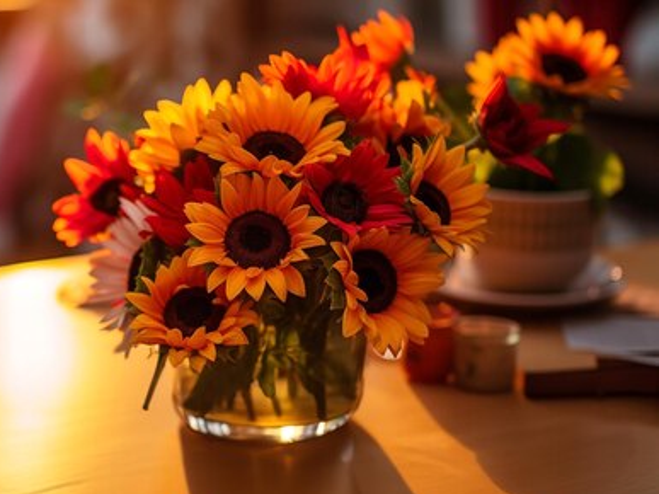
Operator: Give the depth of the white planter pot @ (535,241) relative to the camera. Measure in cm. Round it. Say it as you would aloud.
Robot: one hundred ninety-three centimetres
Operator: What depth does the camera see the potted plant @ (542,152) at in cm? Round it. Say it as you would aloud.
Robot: one hundred ninety-one centimetres
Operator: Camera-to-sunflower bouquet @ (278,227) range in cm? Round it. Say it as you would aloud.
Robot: one hundred fifty-one centimetres
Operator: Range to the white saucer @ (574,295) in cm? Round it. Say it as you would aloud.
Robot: one hundred ninety-five centimetres
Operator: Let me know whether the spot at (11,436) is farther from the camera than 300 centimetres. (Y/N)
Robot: N
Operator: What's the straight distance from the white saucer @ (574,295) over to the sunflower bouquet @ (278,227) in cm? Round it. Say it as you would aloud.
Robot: fifty-three centimetres
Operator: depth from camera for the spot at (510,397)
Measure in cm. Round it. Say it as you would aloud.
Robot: one hundred seventy-five centimetres
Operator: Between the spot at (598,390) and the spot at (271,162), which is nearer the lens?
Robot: the spot at (271,162)
